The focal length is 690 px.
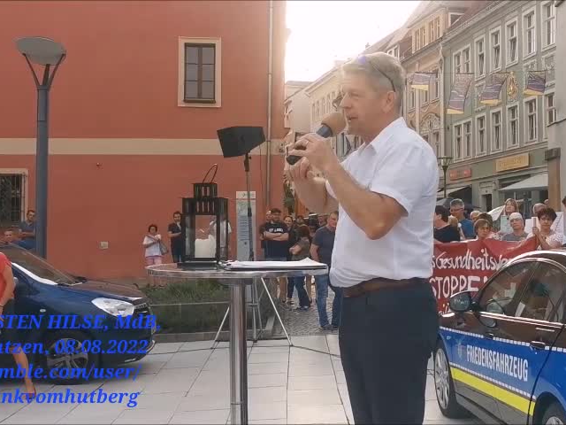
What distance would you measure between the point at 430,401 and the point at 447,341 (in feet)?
2.98

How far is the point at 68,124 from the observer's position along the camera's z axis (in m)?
11.0

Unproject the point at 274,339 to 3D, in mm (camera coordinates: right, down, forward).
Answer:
(-111, 1698, 9219)

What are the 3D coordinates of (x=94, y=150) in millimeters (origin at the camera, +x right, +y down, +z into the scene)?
(-3292, -1088, 12123)

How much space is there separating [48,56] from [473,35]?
1945cm

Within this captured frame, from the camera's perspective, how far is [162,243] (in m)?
13.0

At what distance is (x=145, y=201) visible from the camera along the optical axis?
42.6 ft

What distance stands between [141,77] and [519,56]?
10537 millimetres

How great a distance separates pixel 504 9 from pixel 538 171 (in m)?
7.61

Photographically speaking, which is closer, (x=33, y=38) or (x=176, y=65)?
(x=33, y=38)

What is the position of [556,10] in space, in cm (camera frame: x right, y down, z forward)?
(129, -95, 321)

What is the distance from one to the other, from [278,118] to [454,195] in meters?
14.7

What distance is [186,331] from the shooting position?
9569 mm

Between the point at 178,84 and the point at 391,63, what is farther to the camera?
the point at 178,84

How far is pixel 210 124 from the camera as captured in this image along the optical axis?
47.0 ft

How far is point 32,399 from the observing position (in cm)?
564

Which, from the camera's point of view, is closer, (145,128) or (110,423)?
(110,423)

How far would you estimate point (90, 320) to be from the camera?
6796mm

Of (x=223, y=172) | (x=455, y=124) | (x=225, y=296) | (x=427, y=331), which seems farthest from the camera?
(x=455, y=124)

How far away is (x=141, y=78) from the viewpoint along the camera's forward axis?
9.88m

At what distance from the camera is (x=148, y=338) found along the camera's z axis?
7.32m

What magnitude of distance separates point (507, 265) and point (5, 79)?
3651 mm

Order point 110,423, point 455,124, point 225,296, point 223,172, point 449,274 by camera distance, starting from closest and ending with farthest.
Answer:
point 110,423
point 449,274
point 225,296
point 223,172
point 455,124
